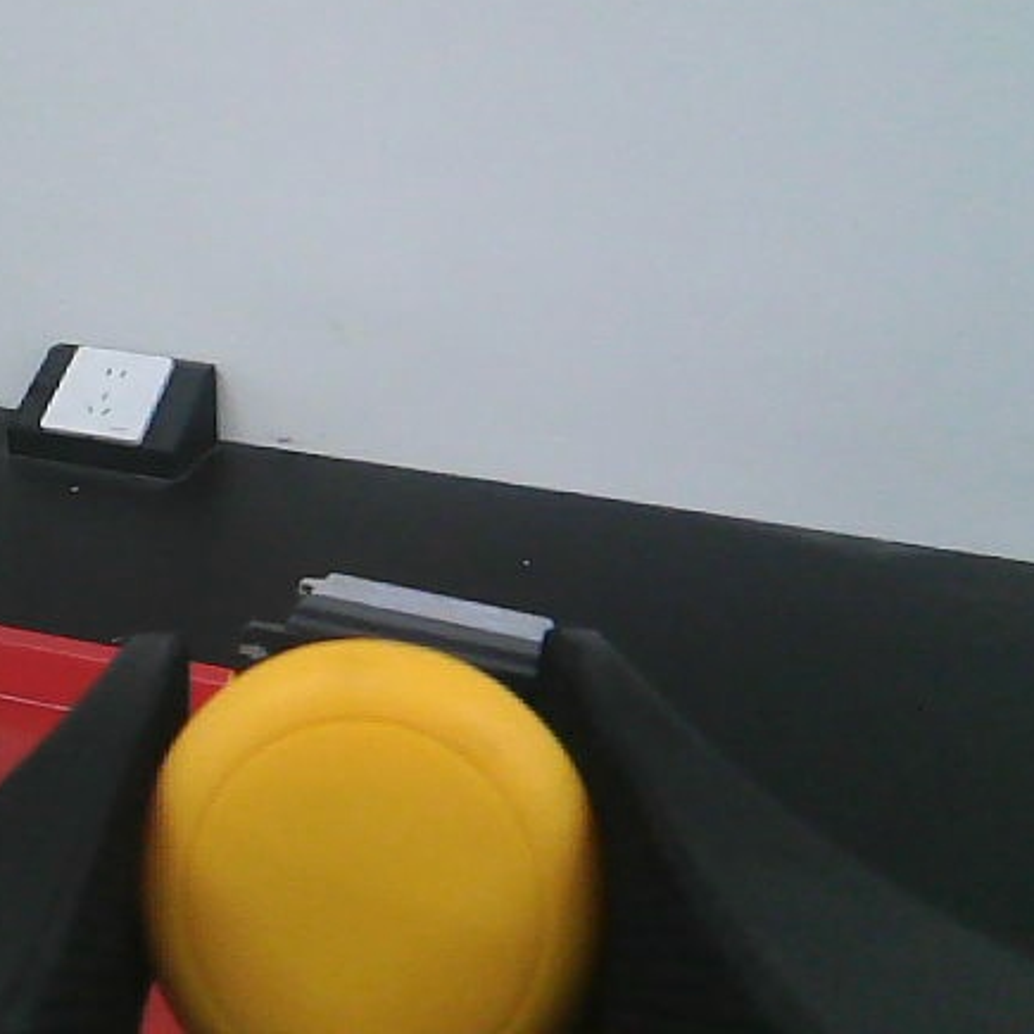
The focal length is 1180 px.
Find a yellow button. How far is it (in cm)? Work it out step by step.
Pixel: (372, 856)
Opposite edges: (150, 836), (593, 836)
Apparent size = 593 − 150 = 443 px
True size ≈ 3.7 cm
Depth = focal length × true size / apparent size = 1180 × 3.7 / 443 = 9.9 cm
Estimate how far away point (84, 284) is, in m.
0.981
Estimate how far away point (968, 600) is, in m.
0.799
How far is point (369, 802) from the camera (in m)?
0.096
